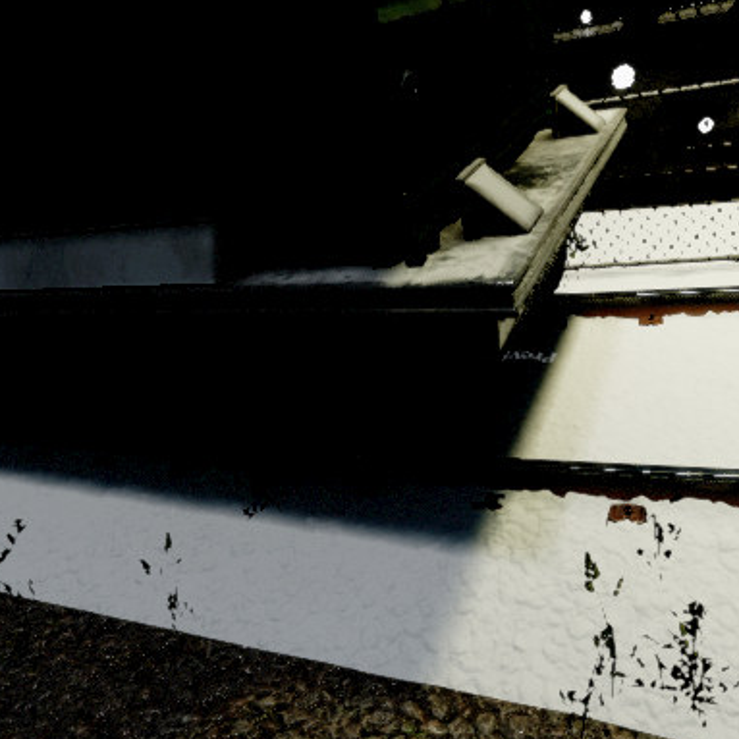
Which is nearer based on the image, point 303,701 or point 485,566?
point 303,701

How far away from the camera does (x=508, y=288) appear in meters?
2.20

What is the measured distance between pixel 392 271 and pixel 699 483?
1.81m

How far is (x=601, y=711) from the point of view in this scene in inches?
87.7

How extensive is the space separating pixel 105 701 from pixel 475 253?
8.65 feet

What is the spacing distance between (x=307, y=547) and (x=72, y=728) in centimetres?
132

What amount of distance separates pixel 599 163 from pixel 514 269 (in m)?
1.73

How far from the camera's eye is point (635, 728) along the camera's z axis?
2189 millimetres

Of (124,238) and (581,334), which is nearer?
(124,238)

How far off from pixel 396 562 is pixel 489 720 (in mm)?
931

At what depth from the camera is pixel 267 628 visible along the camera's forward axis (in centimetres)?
305

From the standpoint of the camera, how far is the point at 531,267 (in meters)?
2.43

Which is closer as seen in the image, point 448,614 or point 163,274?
point 448,614

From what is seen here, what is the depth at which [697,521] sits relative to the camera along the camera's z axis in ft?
9.05

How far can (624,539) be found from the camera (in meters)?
2.79

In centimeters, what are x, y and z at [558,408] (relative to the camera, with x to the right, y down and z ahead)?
(123, 25, 386)

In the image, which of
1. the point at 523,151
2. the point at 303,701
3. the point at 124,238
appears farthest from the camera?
the point at 523,151

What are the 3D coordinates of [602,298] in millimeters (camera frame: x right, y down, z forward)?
(1818, -540, 4692)

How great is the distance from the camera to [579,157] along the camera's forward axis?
3440 mm

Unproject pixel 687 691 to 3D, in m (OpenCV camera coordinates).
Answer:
(1.21, 1.23, 2.11)

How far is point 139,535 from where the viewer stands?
12.7ft

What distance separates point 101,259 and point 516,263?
6.75ft

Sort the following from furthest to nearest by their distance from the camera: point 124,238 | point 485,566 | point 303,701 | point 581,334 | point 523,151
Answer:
point 581,334
point 523,151
point 124,238
point 485,566
point 303,701
